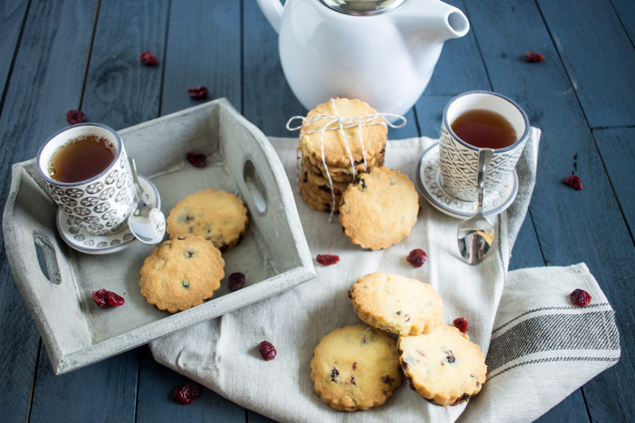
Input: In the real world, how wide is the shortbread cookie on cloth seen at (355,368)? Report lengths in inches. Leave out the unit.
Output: 2.7
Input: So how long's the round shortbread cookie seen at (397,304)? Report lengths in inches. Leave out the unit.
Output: 3.0
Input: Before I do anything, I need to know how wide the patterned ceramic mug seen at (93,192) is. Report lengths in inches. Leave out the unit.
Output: 2.6
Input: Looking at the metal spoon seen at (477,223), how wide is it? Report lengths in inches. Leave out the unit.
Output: 1.0
